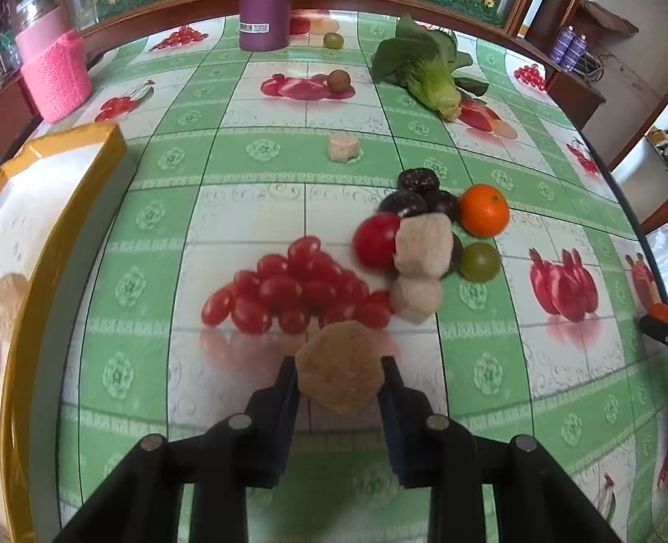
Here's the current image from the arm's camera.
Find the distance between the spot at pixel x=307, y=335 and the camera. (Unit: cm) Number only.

13.7

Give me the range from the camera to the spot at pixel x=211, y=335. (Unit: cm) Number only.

13.1

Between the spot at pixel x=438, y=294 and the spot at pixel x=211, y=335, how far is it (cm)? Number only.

10.9

